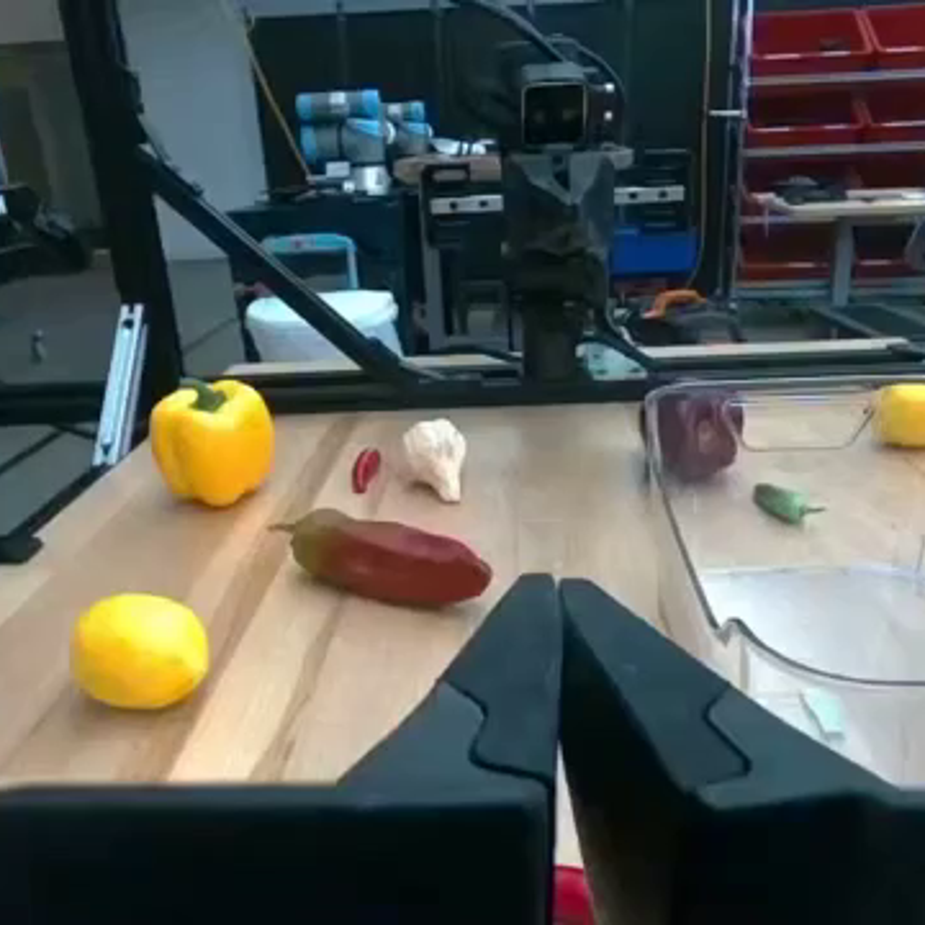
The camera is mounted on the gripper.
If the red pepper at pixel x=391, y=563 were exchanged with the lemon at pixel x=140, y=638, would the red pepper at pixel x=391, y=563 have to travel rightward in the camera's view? No
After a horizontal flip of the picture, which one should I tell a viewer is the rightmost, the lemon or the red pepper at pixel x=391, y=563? The lemon
